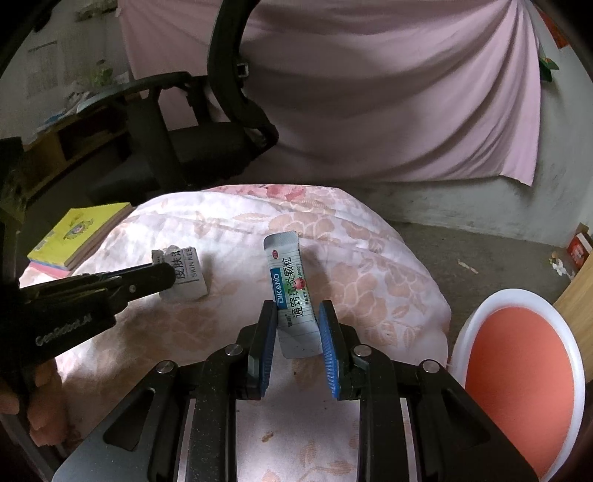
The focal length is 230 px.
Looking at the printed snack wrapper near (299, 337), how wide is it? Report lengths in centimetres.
approx. 2.0 centimetres
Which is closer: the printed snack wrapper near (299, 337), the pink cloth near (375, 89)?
the printed snack wrapper
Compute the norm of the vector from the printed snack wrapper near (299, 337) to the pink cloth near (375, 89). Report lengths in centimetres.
approx. 86.0 centimetres
